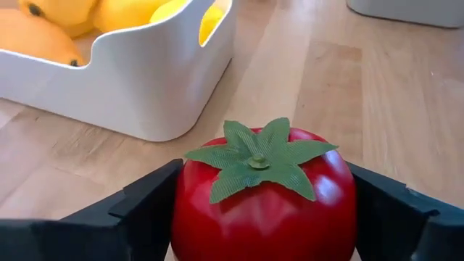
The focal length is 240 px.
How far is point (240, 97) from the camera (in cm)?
17.5
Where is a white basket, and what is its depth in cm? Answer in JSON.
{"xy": [139, 91], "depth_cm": 11.4}
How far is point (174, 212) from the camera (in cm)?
7.6
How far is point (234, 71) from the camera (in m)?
0.193
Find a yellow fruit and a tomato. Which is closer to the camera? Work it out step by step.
Yellow fruit: at (32, 37), depth ≈ 13.9 cm
Tomato: at (264, 225), depth ≈ 6.0 cm
Compare the depths: 6.0 < 13.9
Answer: tomato
